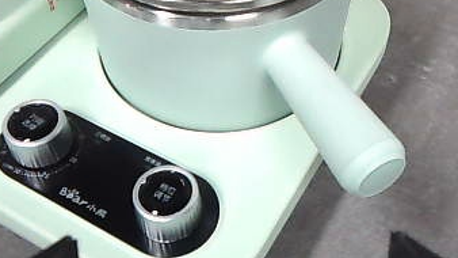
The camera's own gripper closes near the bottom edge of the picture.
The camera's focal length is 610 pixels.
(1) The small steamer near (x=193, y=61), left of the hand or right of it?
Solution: left
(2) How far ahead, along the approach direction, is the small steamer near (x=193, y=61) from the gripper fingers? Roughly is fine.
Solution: about 18 cm
